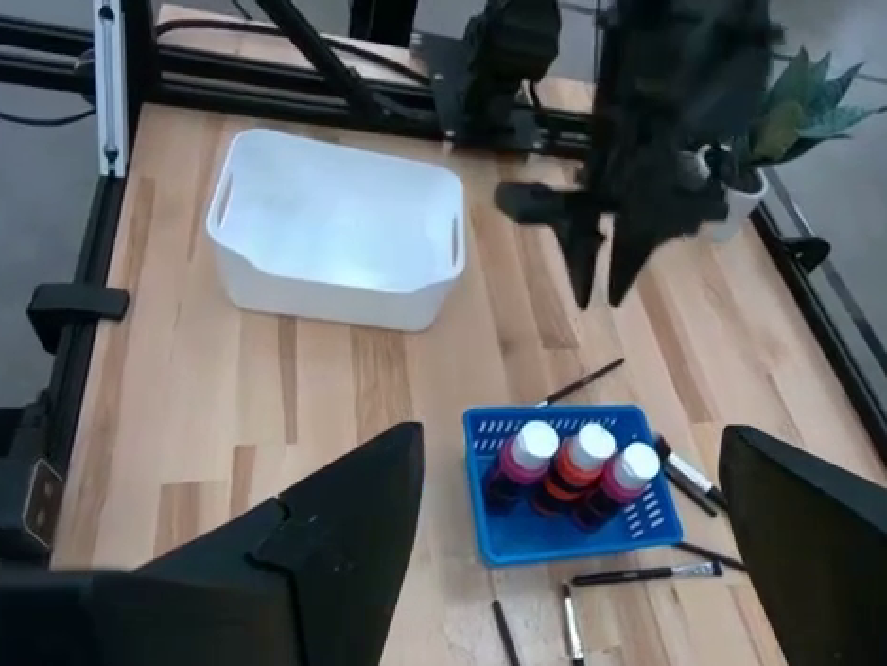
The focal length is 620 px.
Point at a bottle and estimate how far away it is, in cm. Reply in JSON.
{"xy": [526, 453], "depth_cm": 40.0}
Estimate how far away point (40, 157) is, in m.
1.584
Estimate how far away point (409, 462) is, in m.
0.094
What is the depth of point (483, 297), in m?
0.601
